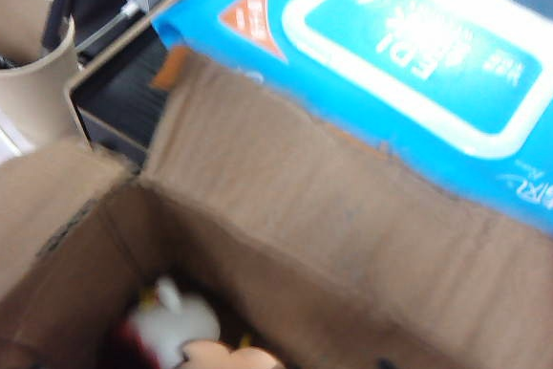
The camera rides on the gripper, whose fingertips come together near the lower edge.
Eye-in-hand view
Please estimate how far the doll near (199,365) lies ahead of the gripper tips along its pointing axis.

3.2 inches

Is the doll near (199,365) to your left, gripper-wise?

Yes

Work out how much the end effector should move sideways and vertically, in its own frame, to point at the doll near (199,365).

Left: 0.9 inches, down: 4.1 inches

